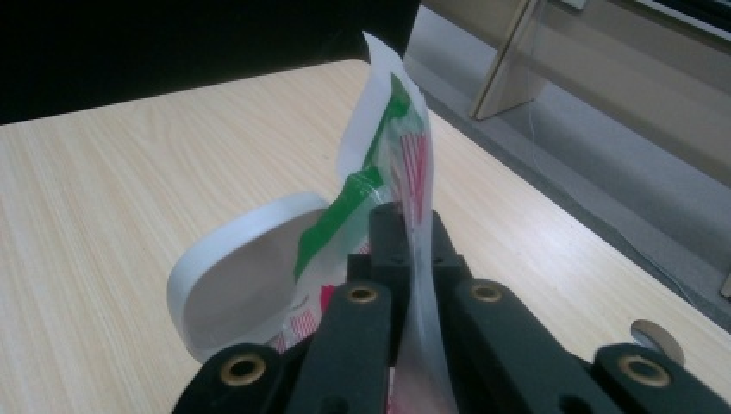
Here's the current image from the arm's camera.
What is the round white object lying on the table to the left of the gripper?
A white cup or bowl-like container
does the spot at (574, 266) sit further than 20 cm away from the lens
Yes
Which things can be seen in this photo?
A black gripper, a plastic packet, a white round container and a light wood table are in view.
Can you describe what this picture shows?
A black robot gripper holds a plastic packet with green and red markings above a light wood table, with a white round container tipped on its side nearby.
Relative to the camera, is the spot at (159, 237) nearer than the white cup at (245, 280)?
No
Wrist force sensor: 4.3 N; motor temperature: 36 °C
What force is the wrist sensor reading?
4.3 N
